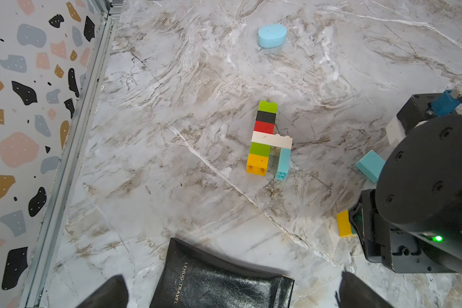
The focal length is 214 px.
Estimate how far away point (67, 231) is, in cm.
33.5
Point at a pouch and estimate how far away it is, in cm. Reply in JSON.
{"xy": [221, 295], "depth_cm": 28.0}
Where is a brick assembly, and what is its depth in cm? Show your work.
Location: (263, 139)
Edge pixels: (252, 136), (291, 143)
Span in the image = sqrt((291 - 252)^2 + (143 - 136)^2) = 40 px
Real span: about 6.4 cm
Distance = focal length * real span / span in the image = 214 * 6.4 / 40 = 34.2 cm
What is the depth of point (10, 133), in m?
0.34
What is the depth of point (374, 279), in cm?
29.9
